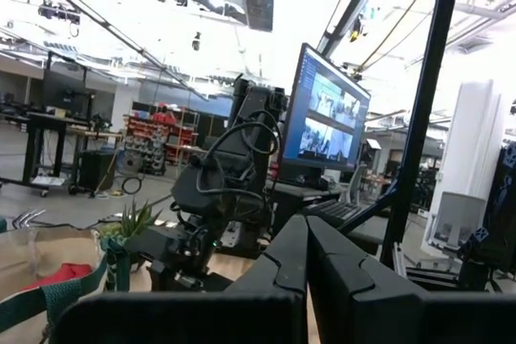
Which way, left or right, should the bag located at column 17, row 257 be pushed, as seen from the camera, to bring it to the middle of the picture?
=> Right.
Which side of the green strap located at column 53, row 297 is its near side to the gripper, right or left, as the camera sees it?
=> Right.
